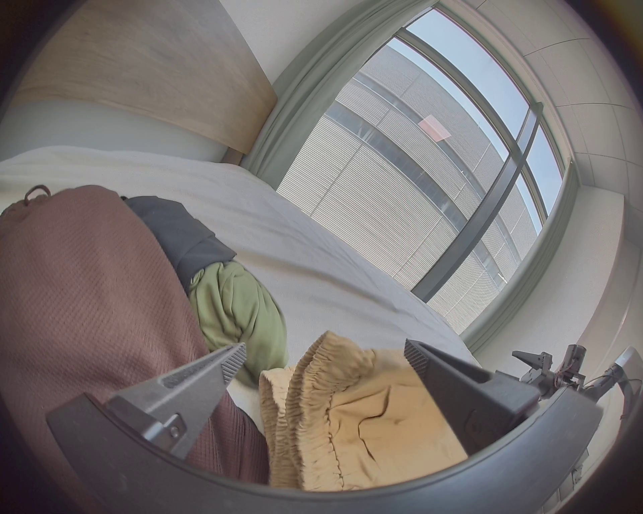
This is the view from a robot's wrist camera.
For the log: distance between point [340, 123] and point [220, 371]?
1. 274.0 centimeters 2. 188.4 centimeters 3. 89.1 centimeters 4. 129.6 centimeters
4. 129.6 centimeters

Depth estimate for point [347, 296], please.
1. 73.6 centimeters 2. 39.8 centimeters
2. 39.8 centimeters

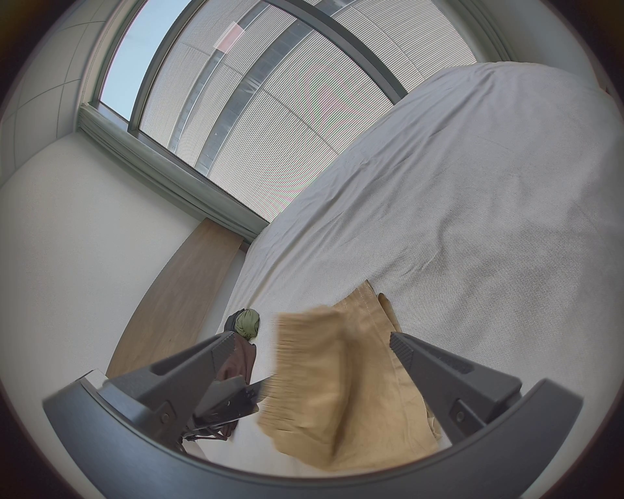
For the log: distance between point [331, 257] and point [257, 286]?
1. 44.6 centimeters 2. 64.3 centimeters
1. 44.6 centimeters

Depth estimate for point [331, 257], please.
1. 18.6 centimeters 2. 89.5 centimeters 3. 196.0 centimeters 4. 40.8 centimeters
4. 40.8 centimeters

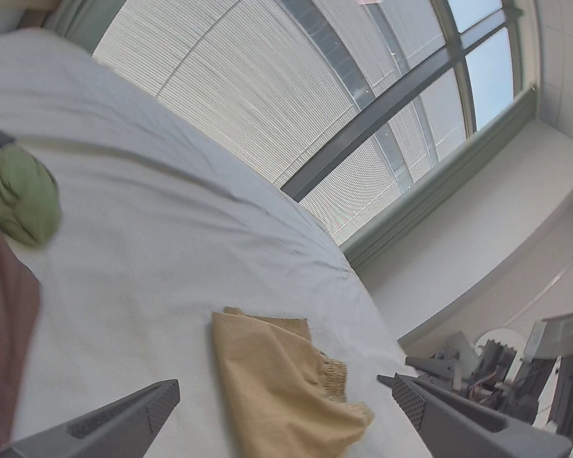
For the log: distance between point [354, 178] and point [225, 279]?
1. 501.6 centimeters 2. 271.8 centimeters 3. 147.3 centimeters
3. 147.3 centimeters

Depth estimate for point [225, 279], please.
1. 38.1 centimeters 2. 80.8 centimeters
1. 38.1 centimeters

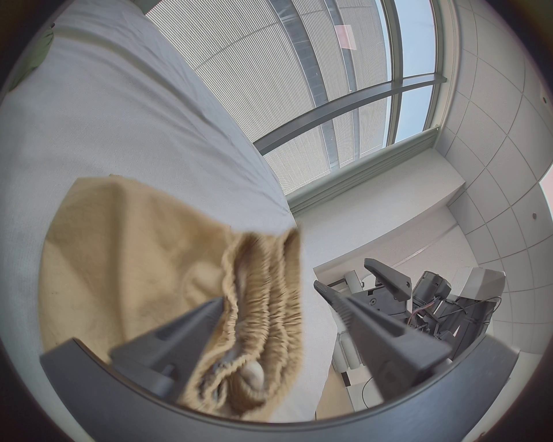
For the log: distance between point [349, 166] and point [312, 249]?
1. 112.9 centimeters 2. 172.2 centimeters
1. 112.9 centimeters

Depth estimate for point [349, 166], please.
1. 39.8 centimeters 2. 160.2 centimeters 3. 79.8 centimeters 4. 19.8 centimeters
2. 160.2 centimeters

